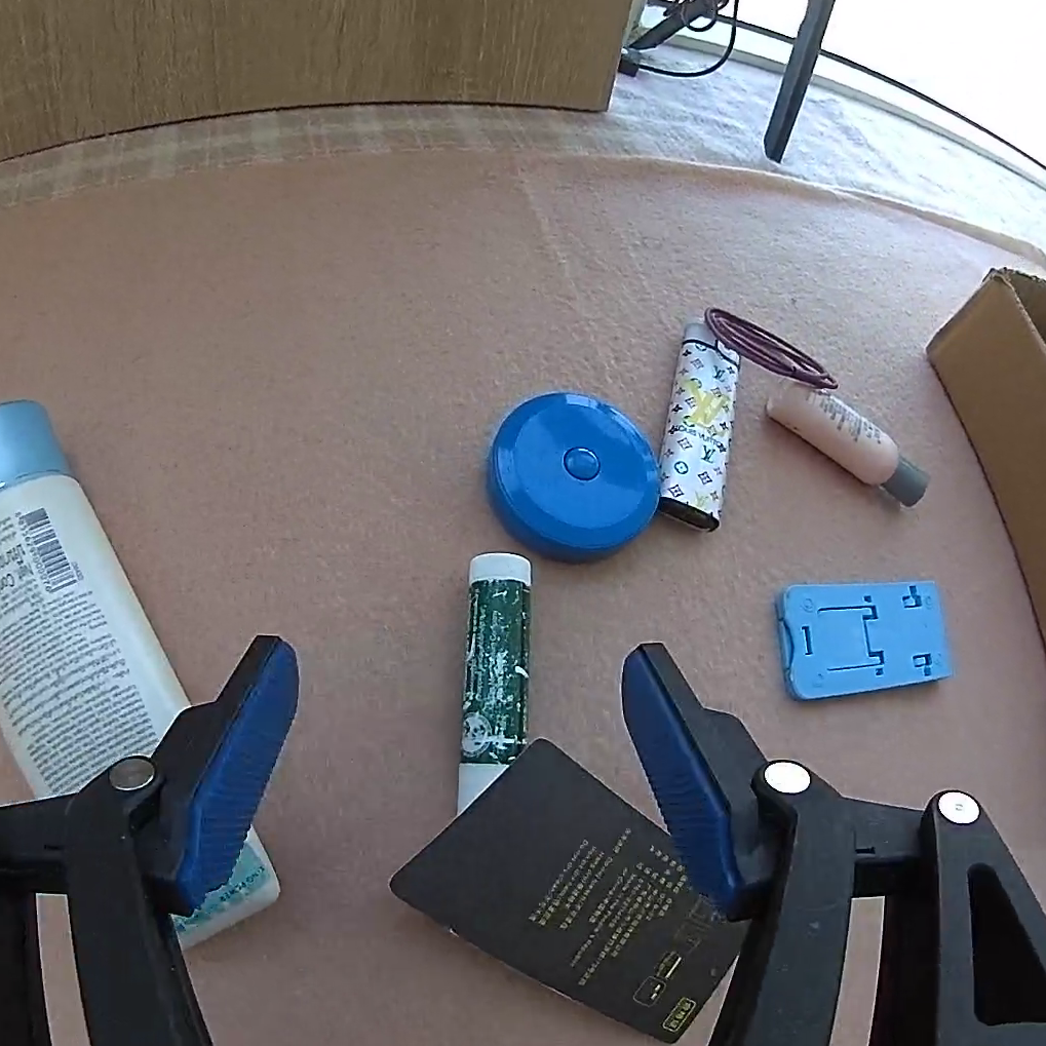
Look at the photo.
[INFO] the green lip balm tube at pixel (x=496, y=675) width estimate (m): 0.016
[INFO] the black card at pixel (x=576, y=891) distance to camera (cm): 12.4
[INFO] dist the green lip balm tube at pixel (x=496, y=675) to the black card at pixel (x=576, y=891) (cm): 5.7
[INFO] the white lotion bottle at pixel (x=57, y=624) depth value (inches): 4.7
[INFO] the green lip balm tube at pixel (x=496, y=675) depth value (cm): 14.2
